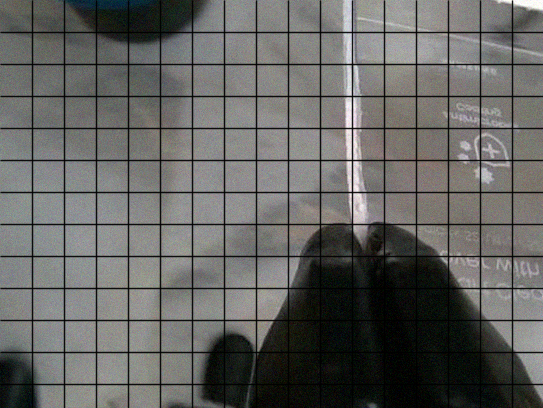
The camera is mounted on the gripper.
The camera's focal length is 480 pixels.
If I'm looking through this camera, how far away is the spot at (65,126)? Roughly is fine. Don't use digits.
Eight hundred millimetres

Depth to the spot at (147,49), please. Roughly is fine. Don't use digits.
Eight hundred nineteen millimetres

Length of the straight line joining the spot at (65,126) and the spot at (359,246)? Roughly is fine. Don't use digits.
Eight hundred ten millimetres

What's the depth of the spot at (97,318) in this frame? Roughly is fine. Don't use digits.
Six hundred sixty-eight millimetres

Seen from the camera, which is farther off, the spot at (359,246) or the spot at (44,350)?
The spot at (44,350)

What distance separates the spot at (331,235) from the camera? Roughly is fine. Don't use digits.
Eighty-four millimetres

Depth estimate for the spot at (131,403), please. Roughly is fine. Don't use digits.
Six hundred forty-seven millimetres

